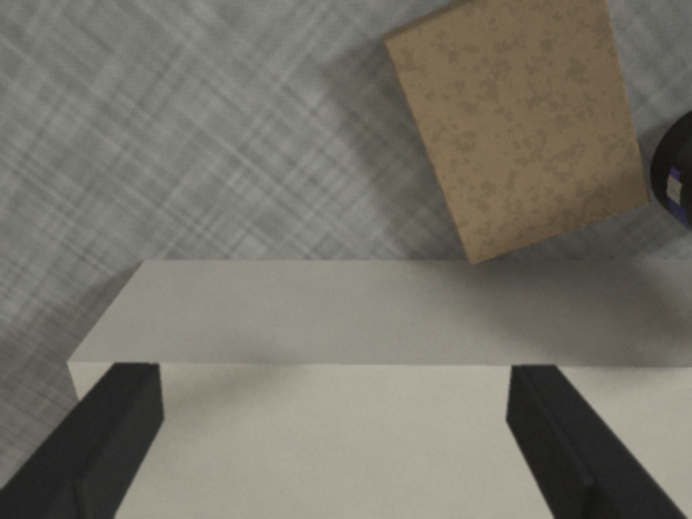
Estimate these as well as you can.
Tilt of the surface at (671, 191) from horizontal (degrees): 89 deg
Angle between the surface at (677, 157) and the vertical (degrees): 1 deg
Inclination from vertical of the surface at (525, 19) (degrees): 90 deg
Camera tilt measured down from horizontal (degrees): 62 deg
